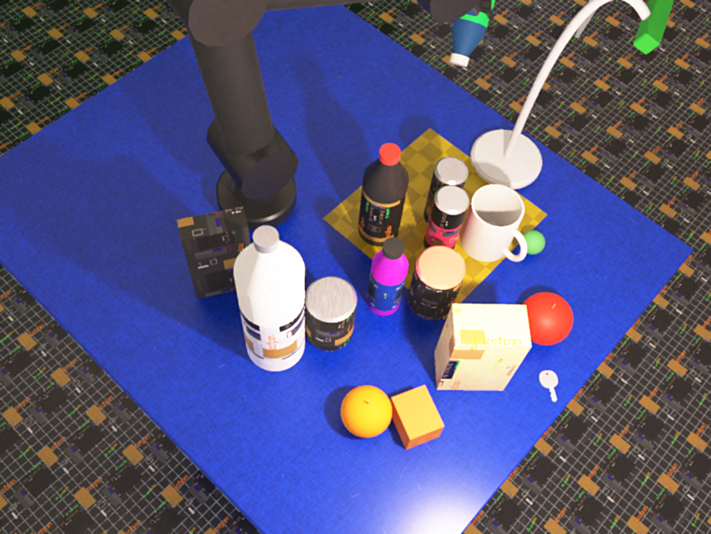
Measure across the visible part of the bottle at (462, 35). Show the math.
Real size ~ 4.7 cm
Endpoints: (451, 32), (479, 41)
Apparent size = sqrt((479 - 451)**2 + (41 - 32)**2) = 29 px
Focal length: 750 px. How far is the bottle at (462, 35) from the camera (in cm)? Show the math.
Depth = focal length * real size / apparent size = 750 * 4.7 / 29 = 121.6 cm
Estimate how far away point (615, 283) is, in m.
1.229
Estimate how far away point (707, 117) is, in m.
2.665
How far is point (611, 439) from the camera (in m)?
2.059
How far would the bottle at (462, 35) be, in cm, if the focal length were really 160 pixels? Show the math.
Depth = focal length * real size / apparent size = 160 * 4.7 / 29 = 25.9 cm
